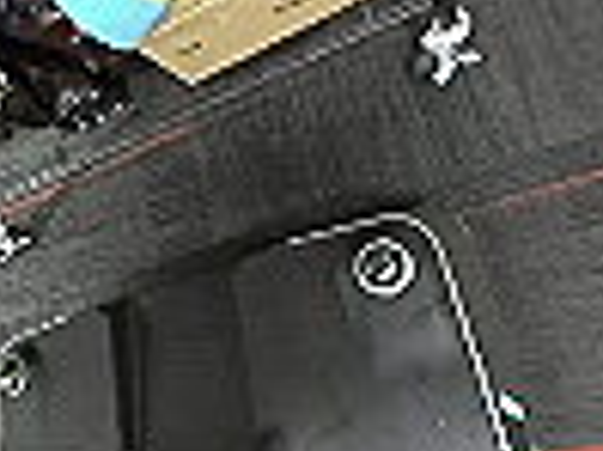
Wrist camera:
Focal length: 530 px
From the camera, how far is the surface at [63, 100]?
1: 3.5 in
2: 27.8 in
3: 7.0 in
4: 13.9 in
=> 2
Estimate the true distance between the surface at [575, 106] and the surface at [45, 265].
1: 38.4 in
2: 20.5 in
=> 1
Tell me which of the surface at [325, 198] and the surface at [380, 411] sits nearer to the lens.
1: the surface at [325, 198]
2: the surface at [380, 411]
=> 2
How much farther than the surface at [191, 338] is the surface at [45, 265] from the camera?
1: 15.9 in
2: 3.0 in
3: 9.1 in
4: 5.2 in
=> 1
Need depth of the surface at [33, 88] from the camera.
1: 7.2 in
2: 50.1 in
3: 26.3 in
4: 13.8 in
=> 3
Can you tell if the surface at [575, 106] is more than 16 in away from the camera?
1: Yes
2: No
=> 1
